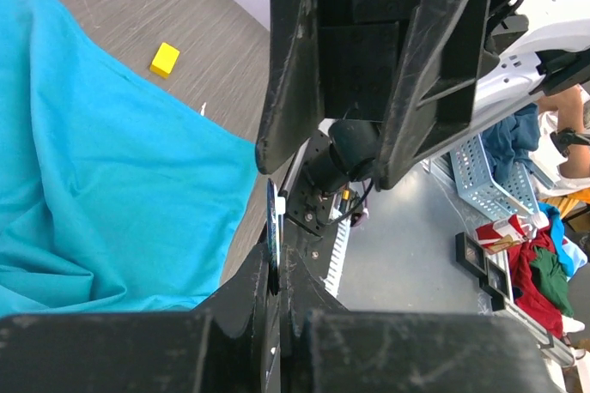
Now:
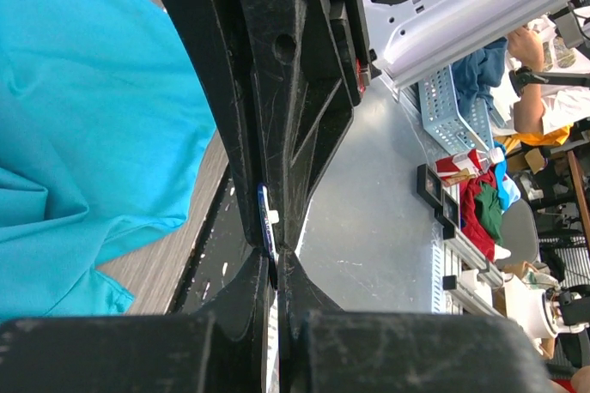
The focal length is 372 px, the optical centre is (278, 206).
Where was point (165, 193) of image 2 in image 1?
[197, 273]
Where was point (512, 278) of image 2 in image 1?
[584, 355]
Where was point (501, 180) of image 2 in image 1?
[561, 244]
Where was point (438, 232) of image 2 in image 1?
[485, 303]
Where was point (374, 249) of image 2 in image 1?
hidden
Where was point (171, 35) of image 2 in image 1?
[206, 134]
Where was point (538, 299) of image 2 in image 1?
out of view
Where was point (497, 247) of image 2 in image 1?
[566, 319]
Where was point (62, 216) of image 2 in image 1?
[103, 297]
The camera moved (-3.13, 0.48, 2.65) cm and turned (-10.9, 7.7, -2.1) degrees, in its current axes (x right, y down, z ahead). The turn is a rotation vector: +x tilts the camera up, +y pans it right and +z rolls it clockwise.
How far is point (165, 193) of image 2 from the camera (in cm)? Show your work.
Match in image 1: (197, 273)
Lens distortion: small
Corrected for the turn = (197, 273) rotated by (10.9, -7.7, 2.1) degrees = (143, 199)
Disparity in x = 143 - 165 = -22 px
Pixels from centre = 143 - 278 = -135 px
Depth = (focal length * move right - pixels from centre * move ahead) / disparity = (372 * (-3.13) - (-135) * 2.65) / (-22) = (-1164.36 - (-357.75)) / (-22) = -806.61 / (-22) = 36.7 cm
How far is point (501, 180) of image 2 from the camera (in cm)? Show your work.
Match in image 1: (561, 244)
Lens distortion: small
Corrected for the turn = (561, 244) rotated by (10.9, -7.7, 2.1) degrees = (488, 181)
Disparity in x = 488 - 501 = -13 px
Pixels from centre = 488 - 278 = 210 px
Depth = (focal length * move right - pixels from centre * move ahead) / disparity = (372 * (-3.13) - 210 * 2.65) / (-13) = (-1164.36 - 556.5) / (-13) = -1720.86 / (-13) = 132.4 cm
